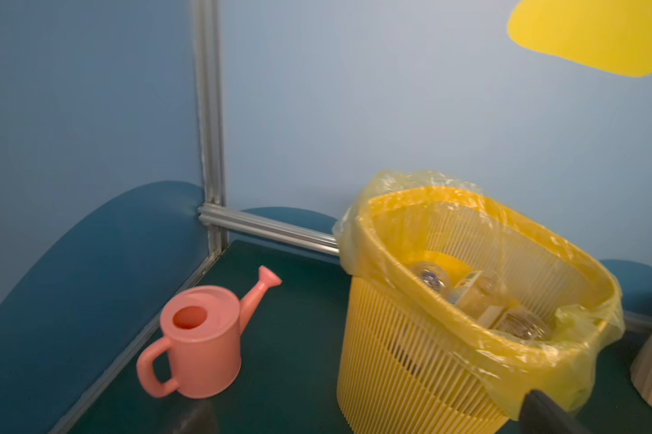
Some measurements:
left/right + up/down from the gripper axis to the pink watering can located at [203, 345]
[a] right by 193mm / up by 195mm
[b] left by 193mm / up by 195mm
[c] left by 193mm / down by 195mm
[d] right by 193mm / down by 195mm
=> c
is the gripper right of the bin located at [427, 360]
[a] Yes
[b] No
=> b
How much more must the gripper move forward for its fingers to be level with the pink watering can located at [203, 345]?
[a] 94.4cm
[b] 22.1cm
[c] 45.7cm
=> b
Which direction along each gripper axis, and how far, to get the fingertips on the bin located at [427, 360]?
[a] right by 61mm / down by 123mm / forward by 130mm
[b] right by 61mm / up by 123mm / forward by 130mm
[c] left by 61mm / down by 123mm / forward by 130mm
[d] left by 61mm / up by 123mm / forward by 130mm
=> a
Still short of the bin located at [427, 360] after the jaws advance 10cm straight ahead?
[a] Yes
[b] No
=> a
